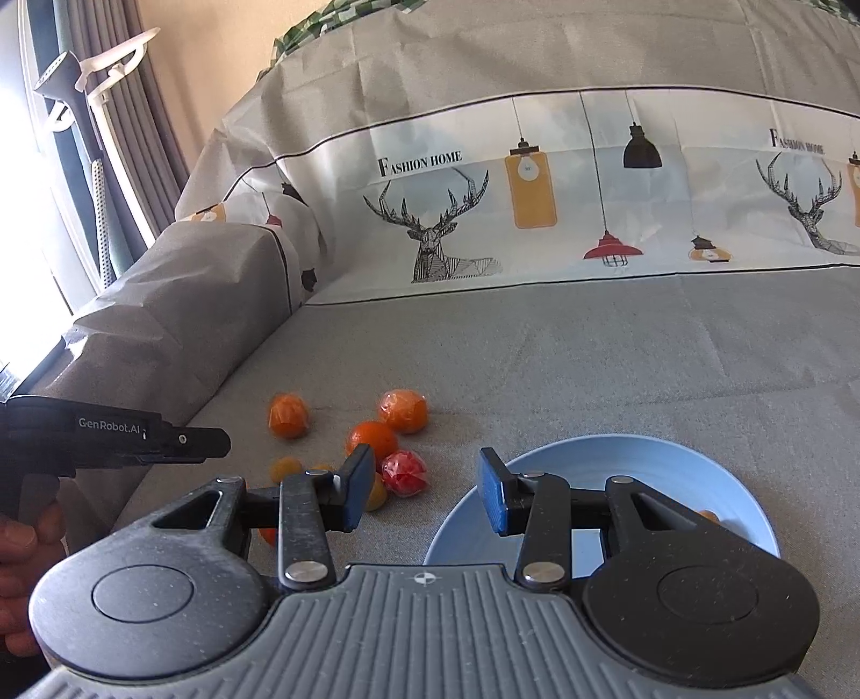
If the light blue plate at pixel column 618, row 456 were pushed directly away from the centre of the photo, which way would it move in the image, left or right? Right.
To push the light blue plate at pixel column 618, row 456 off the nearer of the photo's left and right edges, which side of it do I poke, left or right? Left.
